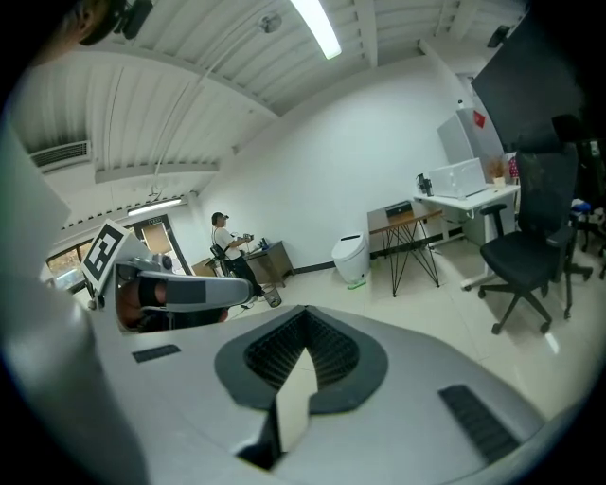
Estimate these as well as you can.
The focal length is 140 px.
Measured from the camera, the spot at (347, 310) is 1.36 meters away.
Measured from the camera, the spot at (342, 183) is 1.93 meters away.
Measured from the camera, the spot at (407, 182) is 1.58 meters away.
